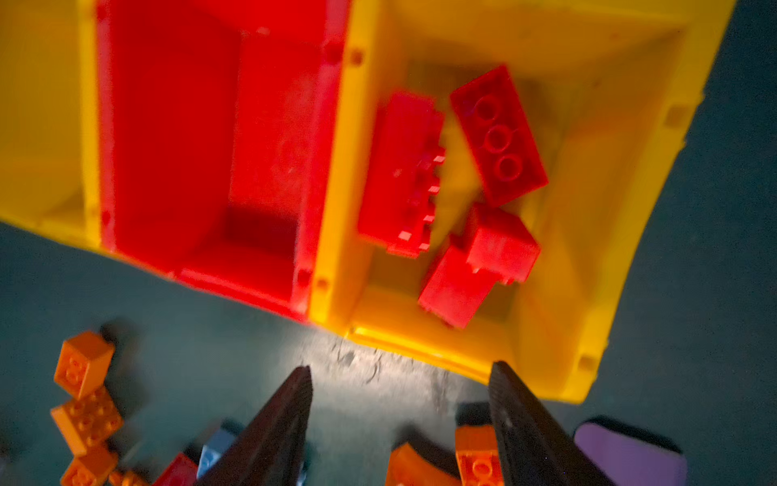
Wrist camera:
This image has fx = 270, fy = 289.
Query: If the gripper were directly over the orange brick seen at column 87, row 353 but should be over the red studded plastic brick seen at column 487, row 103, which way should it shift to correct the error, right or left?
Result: right
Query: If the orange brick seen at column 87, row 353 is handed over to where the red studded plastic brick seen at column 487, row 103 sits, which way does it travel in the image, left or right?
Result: right
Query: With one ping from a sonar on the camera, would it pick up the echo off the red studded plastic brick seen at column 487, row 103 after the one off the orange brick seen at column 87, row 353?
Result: no
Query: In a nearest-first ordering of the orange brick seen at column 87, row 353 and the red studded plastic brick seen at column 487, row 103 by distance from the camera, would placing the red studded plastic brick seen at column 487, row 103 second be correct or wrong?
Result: wrong
